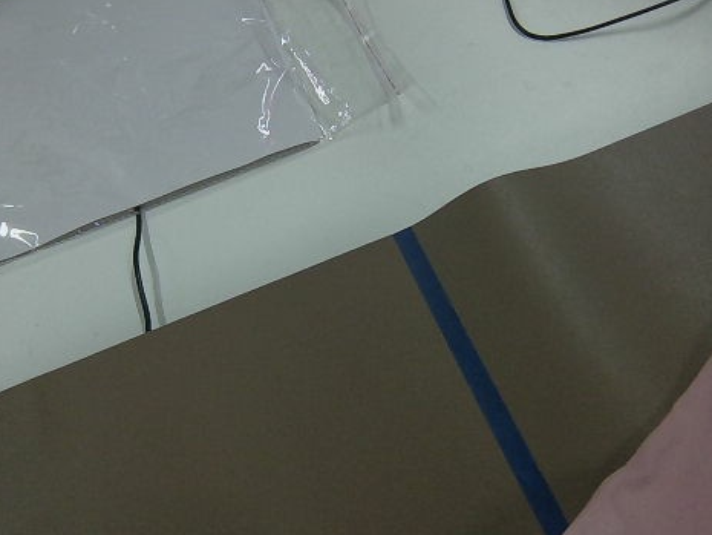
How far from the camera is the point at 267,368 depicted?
327mm

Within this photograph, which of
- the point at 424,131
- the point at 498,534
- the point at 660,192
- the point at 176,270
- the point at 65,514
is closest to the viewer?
the point at 498,534

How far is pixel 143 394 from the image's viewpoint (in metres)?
0.329

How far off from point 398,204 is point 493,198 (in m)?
0.144

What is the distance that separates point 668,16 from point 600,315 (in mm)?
339

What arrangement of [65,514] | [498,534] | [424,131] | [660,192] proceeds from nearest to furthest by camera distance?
[498,534] < [65,514] < [660,192] < [424,131]

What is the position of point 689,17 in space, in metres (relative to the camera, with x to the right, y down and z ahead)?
(0.252, -0.188, 0.543)

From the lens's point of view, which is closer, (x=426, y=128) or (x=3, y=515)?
(x=3, y=515)

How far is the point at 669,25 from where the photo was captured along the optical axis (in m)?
0.542

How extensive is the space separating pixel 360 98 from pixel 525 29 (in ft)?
0.464

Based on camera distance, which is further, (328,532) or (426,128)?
(426,128)

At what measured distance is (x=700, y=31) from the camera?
1.753 feet

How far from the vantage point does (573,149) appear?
495mm

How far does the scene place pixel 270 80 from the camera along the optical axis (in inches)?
22.30

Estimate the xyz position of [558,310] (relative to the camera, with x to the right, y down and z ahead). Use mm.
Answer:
(91, 19, 320)

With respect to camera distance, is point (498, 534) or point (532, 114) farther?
point (532, 114)

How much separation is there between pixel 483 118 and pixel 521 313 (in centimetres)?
23.7

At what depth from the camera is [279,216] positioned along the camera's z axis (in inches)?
19.71

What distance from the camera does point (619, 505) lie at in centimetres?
27.3

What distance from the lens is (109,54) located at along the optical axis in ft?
1.980

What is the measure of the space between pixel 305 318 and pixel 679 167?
19.6cm

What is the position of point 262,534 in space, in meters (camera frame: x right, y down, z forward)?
(-0.038, 0.109, 0.289)

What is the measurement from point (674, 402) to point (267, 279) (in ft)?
0.882
